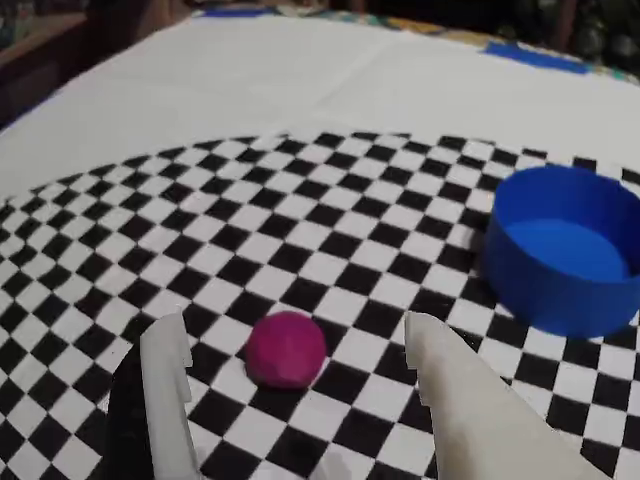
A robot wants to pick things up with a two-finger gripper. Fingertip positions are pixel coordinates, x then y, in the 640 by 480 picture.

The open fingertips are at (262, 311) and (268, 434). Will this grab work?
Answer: Yes

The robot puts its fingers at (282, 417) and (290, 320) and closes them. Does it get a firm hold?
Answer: Yes

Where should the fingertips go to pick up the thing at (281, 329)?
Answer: [[226, 374], [349, 356]]

